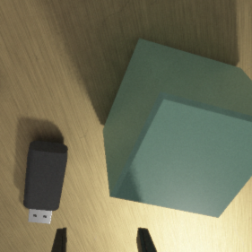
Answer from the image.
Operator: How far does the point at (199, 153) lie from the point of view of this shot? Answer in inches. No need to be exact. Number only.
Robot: 4
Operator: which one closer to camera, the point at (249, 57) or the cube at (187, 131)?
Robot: cube at (187, 131)
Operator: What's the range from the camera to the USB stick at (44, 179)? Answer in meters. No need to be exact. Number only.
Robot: 0.16
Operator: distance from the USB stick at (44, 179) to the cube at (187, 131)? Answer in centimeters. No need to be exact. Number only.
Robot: 8
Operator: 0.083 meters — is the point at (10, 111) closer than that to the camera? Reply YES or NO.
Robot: NO.
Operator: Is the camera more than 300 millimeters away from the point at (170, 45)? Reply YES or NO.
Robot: NO.
